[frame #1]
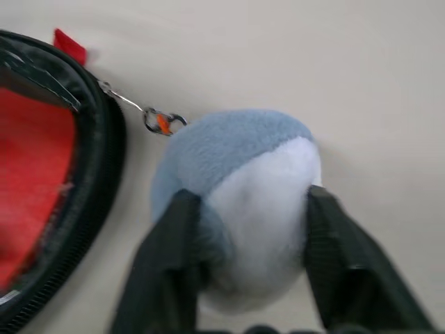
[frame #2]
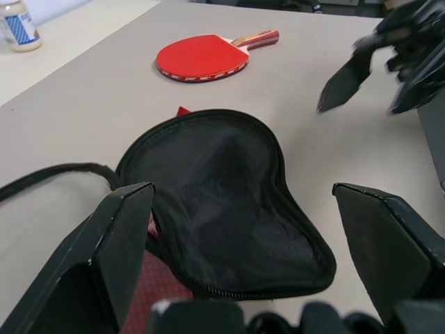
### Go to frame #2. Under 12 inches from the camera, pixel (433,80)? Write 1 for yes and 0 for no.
1

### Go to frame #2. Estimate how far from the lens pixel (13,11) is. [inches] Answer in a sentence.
From the lens, pixel (13,11) is about 19.5 inches away.

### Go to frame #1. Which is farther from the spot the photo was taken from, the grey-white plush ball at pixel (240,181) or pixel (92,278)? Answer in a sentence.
Measured from the camera, the farther of the grey-white plush ball at pixel (240,181) and pixel (92,278) is pixel (92,278).

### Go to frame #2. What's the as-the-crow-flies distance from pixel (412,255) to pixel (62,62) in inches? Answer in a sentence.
As the crow flies, pixel (412,255) to pixel (62,62) is 23.8 inches.

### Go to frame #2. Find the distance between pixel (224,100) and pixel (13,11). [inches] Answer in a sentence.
Measured in 3D, the distance from pixel (224,100) to pixel (13,11) is 17.5 inches.

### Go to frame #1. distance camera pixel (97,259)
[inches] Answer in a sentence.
Measured from the camera, pixel (97,259) is 4.7 inches away.

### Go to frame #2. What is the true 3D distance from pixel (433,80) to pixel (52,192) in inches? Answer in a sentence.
The direct distance between pixel (433,80) and pixel (52,192) works out to 13.6 inches.

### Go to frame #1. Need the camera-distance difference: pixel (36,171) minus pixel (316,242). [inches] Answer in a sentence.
The range offset of pixel (36,171) beyond pixel (316,242) is 2.4 inches.

